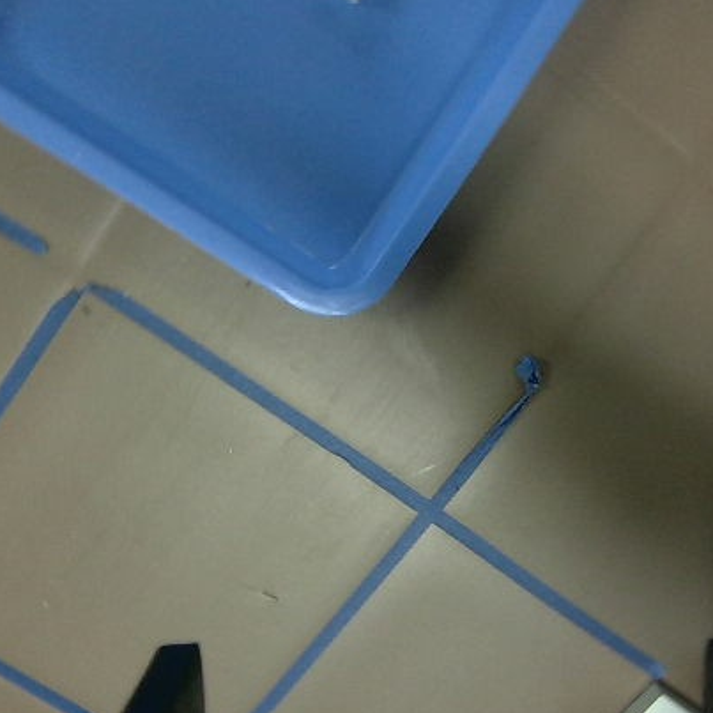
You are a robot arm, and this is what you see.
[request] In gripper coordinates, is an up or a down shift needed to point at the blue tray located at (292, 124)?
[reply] up
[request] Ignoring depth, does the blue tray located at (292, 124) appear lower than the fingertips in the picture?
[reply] no
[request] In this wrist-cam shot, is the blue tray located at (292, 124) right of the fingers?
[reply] no
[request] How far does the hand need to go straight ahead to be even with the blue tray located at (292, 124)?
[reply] ~0.265 m
